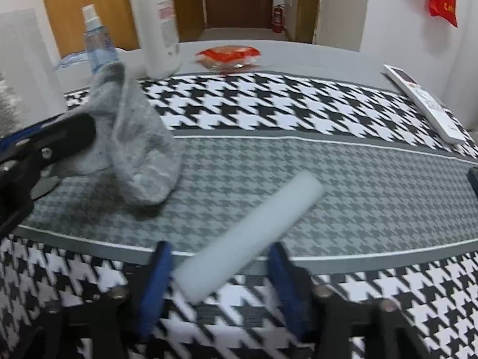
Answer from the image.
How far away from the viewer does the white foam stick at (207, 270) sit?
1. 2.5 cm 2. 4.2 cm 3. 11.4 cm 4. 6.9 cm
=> 3.
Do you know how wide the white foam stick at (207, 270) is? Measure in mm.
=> 20 mm
